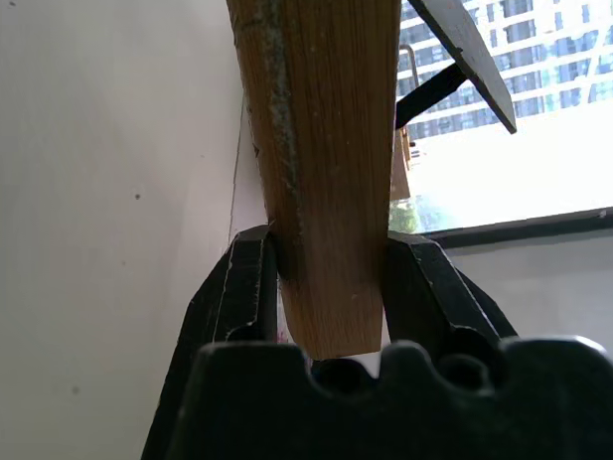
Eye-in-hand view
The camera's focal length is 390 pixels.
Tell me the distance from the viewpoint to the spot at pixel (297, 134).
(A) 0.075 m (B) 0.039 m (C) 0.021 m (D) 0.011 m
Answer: A
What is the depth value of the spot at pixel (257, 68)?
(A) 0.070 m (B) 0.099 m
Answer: A
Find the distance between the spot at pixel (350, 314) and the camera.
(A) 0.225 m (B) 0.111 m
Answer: B
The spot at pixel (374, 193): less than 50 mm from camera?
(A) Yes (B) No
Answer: B
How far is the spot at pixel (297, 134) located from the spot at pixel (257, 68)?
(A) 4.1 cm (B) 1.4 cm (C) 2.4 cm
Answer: B
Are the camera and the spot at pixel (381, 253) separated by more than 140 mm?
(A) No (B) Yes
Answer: A
